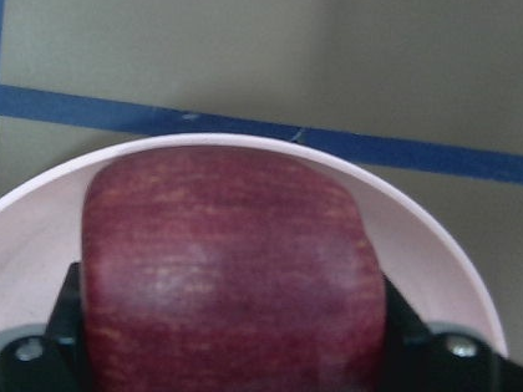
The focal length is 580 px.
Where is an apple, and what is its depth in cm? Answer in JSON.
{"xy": [234, 284], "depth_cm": 12.3}
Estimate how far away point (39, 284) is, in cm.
18.9
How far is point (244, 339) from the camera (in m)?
0.121
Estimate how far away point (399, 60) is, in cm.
18.3
